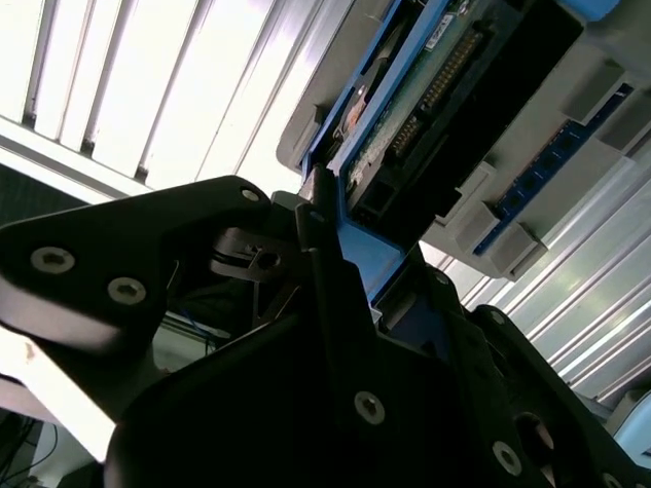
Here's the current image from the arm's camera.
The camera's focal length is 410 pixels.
What's the z-distance of point (620,186) from the camera, in mm? Leave out the unit.
294
If you stretched a string from point (436,116) straight to point (326,143), how long would it be, in mm? Leave out the unit.
112
From the camera, how far is point (512,295), in mm? Leave out the unit.
346
Under 300 millimeters from the camera, point (326,143)? (Y/N)
Y
Camera distance of point (436,116), in mm? Leave out the unit.
112
